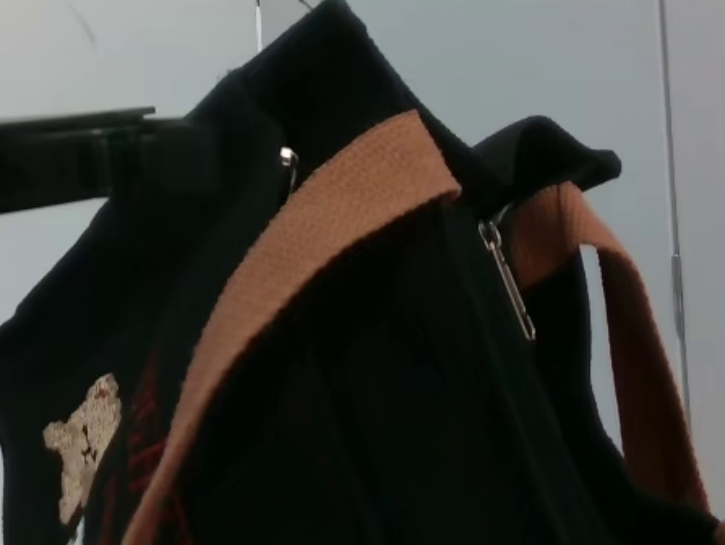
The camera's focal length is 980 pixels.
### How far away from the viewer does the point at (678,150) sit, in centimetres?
approximately 55.7 cm

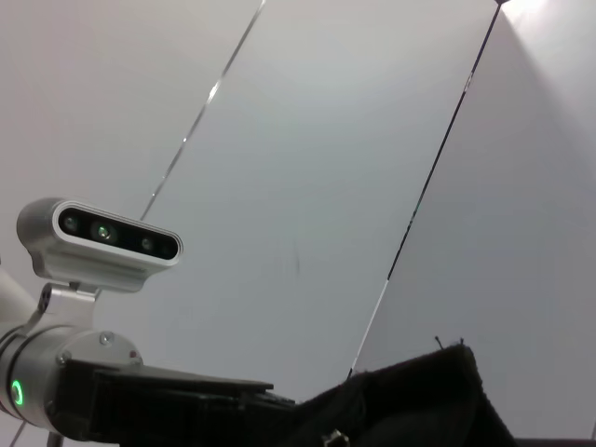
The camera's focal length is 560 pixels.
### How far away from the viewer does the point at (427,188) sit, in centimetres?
approximately 85.9 cm

